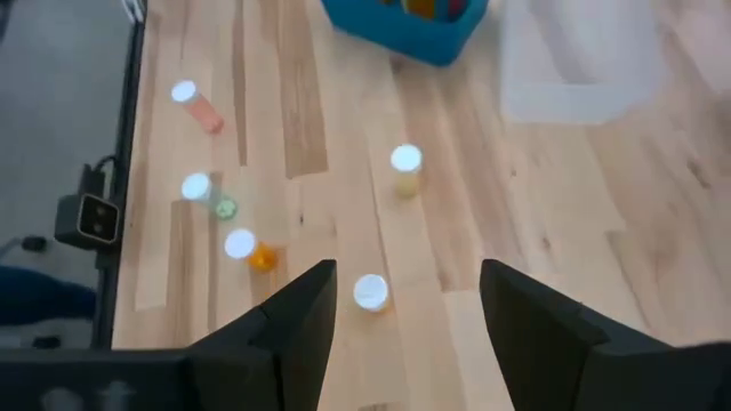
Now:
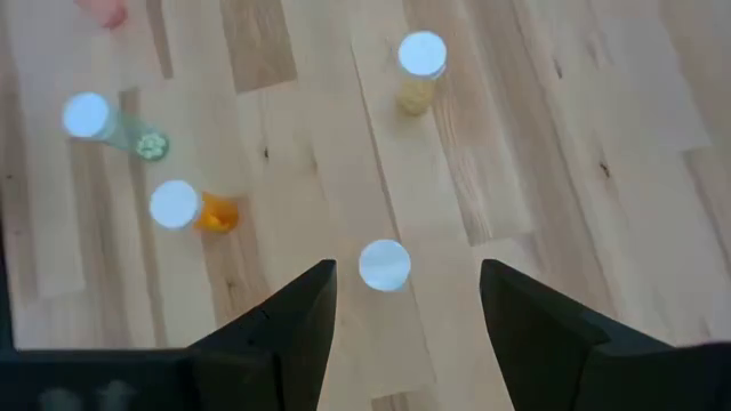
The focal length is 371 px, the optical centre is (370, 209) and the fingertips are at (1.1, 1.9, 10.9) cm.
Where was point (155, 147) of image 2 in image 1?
[228, 210]
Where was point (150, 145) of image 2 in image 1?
[225, 208]
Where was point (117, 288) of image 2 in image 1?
[187, 305]
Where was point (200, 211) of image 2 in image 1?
[254, 251]
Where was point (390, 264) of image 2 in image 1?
[375, 290]
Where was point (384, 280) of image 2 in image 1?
[371, 301]
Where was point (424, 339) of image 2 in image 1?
[403, 359]
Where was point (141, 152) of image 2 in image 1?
[218, 212]
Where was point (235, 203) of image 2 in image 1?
[276, 252]
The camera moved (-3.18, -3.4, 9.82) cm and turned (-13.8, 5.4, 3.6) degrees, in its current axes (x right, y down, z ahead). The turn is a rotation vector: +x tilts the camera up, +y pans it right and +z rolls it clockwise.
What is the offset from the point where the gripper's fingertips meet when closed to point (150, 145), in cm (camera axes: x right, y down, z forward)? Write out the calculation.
Same point in image 1: (225, 208)
Lens distortion: small, but the shift is too small to rely on once the turn is undone
Depth ≈ 25.4 cm
Right of the camera ≈ -15.3 cm
Down from the camera ≈ -4.4 cm
Offset = (right, down, depth) - fingertips = (-15.3, -4.4, 25.4) - (1.1, 1.9, 10.9) = (-16.4, -6.3, 14.5) cm
Would the fingertips close on that exact spot? no
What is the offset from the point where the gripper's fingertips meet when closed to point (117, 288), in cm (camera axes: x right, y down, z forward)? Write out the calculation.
Same point in image 1: (187, 305)
Lens distortion: small
Corrected for the turn = (187, 305) rotated by (13.8, -5.4, -3.6) degrees = (153, 229)
Parallax in y = 229 - 288 = -59 px
Pixels from centre = 229 - 209 = 20 px
Depth = (focal length · move down - pixels from centre · move ahead) / parallax = (371 · (-3.4) - 20 · 9.82) / (-59) = (-1261.4 - 196.4) / (-59) = -1457.8 / (-59) = 24.7 cm
Right of the camera ≈ -17.1 cm
Down from the camera ≈ 5.4 cm
Offset = (right, down, depth) - fingertips = (-17.1, 5.4, 24.7) - (1.1, 1.9, 10.9) = (-18.2, 3.5, 13.8) cm
Would the fingertips close on that exact spot? no
